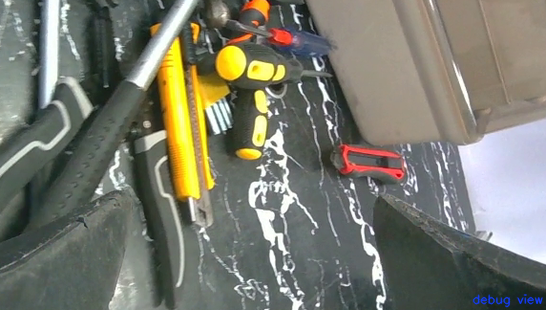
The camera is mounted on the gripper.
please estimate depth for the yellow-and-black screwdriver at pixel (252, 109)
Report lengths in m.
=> Measured from the camera, the yellow-and-black screwdriver at pixel (252, 109) is 0.297m away.
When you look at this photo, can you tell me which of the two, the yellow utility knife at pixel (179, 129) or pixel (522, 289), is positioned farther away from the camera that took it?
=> Comparing pixel (522, 289) and the yellow utility knife at pixel (179, 129), the more distant object is the yellow utility knife at pixel (179, 129).
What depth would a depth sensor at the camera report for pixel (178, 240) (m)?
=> Measured from the camera, pixel (178, 240) is 0.242m away.
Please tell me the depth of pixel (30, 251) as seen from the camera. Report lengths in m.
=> Seen from the camera, pixel (30, 251) lies at a depth of 0.087m.
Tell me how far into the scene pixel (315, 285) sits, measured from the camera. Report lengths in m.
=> Pixel (315, 285) sits 0.360m from the camera.
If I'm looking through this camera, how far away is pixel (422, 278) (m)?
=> Seen from the camera, pixel (422, 278) lies at a depth of 0.106m.
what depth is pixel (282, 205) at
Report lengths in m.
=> The range from the camera to pixel (282, 205) is 0.343m.
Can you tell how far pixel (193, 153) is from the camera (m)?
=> From where the picture was taken, pixel (193, 153) is about 0.256m away.
